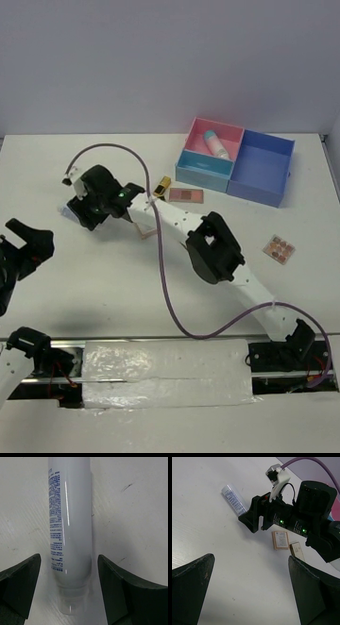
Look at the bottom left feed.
Question: How far left/right must the TCP travel to sit in line with the white tube at pixel x=70, y=520? (Unit: centimeters)
Answer: Right: 0.3 cm

Question: Would moving the gripper 3.2 cm in its pointing direction leave it still before the white tube at pixel x=70, y=520?
Answer: No

